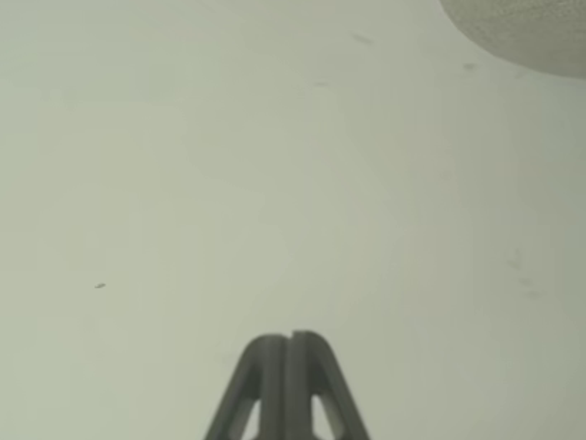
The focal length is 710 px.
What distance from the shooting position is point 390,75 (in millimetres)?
583

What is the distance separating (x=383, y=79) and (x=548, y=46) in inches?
8.67

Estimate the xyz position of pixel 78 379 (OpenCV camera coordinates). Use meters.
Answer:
(-0.185, 0.138, 0.602)

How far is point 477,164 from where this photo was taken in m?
0.60

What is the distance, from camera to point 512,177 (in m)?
0.61

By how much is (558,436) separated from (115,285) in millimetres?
439

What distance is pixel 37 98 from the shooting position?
0.56 metres

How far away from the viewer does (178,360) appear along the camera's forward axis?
608 mm

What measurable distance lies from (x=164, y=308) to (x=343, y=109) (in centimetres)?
22.4

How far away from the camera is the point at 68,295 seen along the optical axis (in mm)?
589

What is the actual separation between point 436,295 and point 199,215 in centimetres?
21.9

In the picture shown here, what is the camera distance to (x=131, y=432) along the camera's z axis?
0.61 m

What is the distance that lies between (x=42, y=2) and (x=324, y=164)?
24.9cm

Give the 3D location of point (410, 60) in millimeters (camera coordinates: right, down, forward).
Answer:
(96, -128, 582)

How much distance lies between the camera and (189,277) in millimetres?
596

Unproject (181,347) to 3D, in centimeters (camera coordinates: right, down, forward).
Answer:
(-9.6, 11.1, 60.6)

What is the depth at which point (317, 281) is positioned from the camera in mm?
608

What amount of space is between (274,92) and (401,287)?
20.0 centimetres
